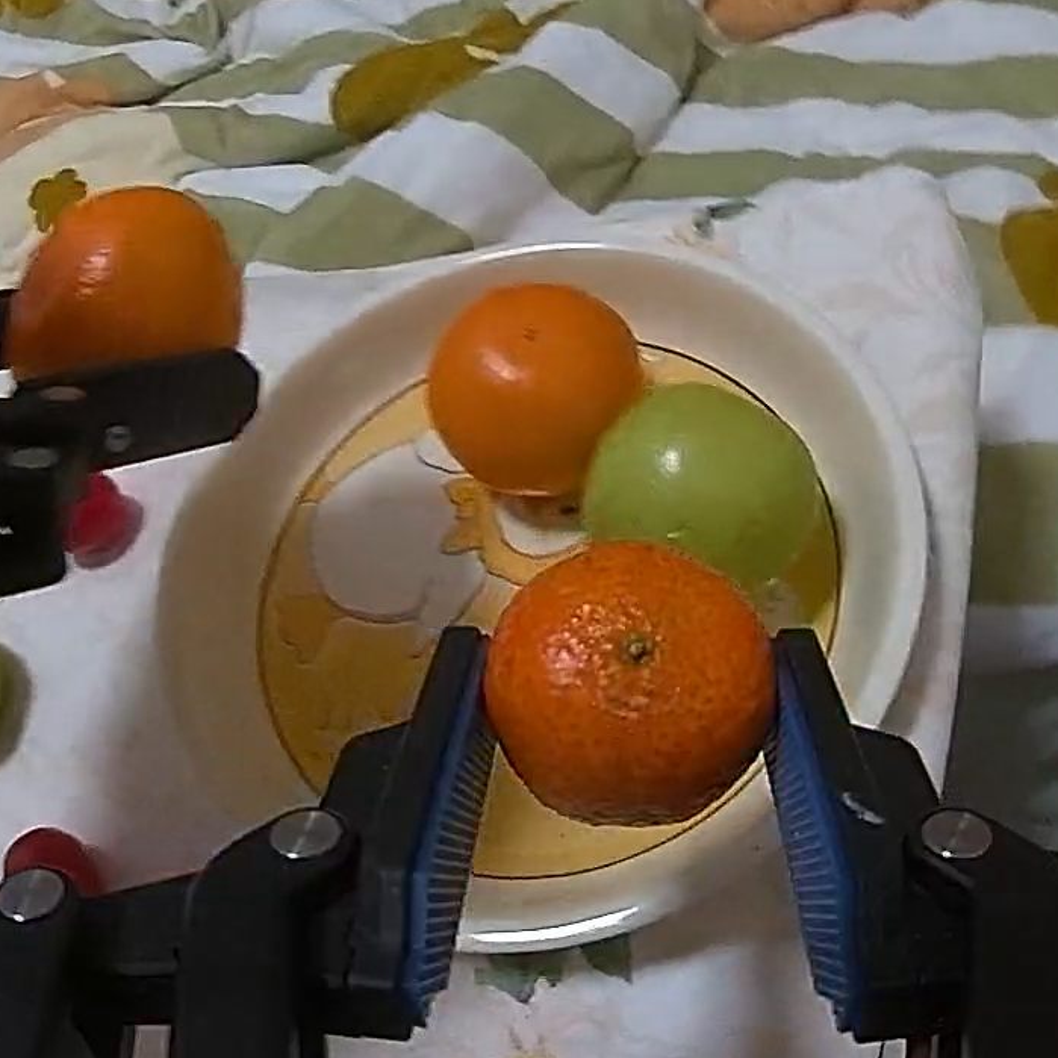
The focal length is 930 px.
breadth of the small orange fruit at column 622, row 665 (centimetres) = 3.4
